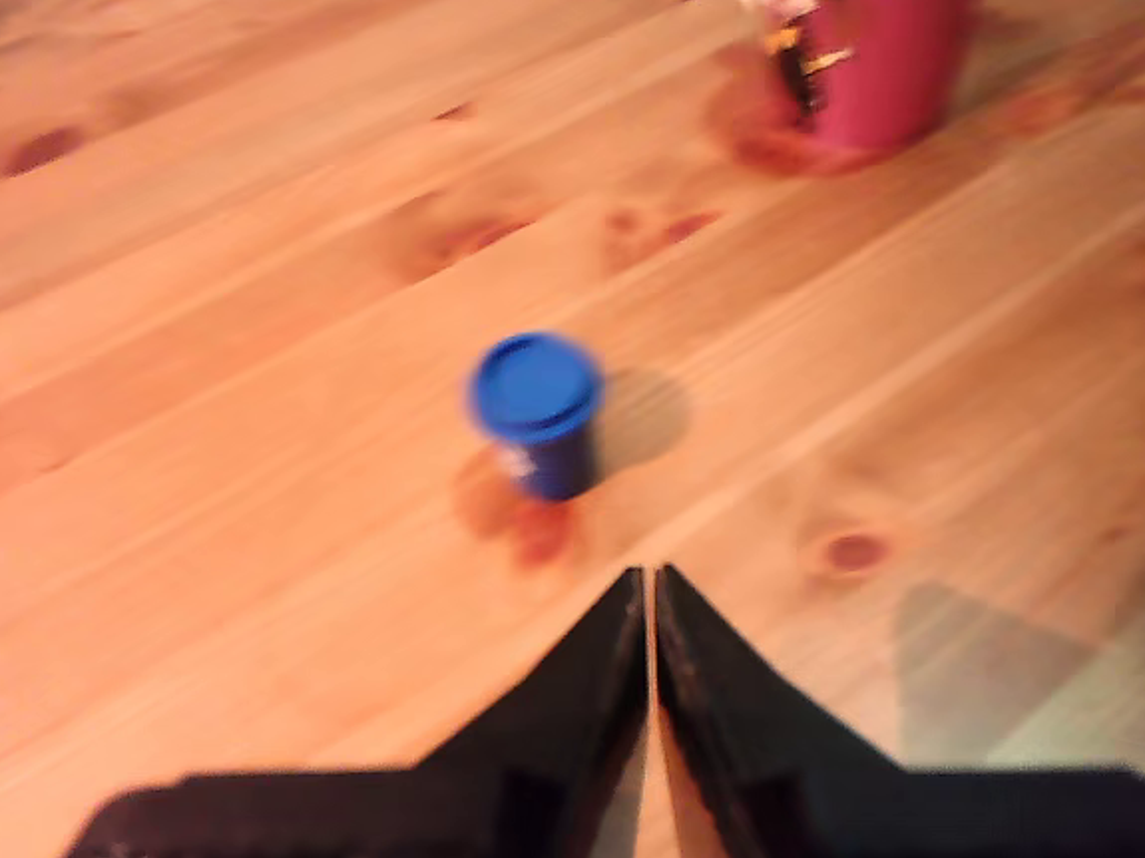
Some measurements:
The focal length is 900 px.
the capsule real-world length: 4.8 centimeters
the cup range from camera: 30.8 centimeters
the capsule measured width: 3.3 centimeters
